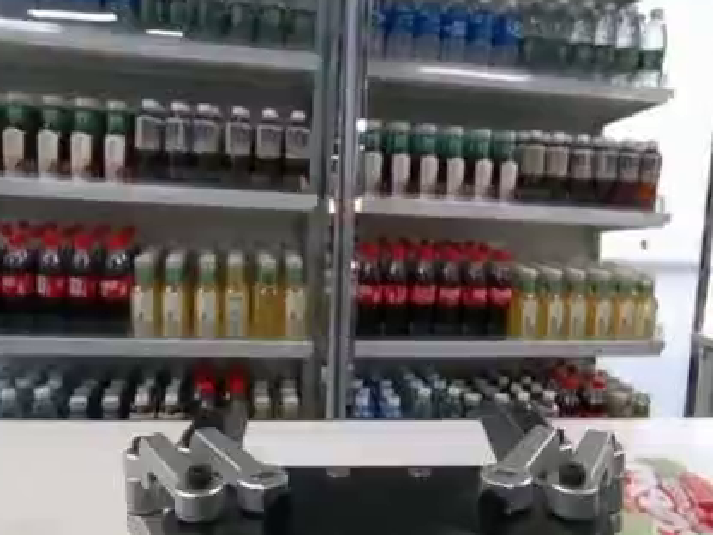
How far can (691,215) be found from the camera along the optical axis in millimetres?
2290

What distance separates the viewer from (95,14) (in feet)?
4.296

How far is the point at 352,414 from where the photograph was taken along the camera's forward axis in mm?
1434

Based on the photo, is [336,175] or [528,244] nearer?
[336,175]

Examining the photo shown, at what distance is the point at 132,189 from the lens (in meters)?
1.280

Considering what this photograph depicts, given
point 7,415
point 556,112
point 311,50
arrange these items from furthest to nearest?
point 556,112 > point 311,50 > point 7,415

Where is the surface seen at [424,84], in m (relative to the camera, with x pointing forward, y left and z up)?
(1.500, -0.176, 0.479)

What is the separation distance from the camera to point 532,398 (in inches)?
62.46

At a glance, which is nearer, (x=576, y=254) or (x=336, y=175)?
(x=336, y=175)

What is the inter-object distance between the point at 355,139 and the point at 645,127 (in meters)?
1.406

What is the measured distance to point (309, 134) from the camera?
1.420m

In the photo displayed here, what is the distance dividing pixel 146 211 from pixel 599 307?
1.273 m

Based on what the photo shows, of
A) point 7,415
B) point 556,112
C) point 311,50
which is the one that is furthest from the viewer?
point 556,112

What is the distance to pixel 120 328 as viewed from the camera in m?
1.309

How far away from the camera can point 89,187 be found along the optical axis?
126.4cm

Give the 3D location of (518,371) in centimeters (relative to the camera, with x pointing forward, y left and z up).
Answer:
(173.4, -49.0, -31.6)

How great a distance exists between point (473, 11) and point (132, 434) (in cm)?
138.3

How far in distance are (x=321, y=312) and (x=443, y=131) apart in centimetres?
58.4

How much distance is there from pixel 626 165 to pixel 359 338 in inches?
34.95

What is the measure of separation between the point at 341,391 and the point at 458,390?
346 millimetres

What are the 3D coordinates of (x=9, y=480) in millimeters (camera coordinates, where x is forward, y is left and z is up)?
(486, 310, -191)

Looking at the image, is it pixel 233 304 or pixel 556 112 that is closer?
pixel 233 304

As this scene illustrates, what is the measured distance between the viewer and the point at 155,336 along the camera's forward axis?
1.322 metres
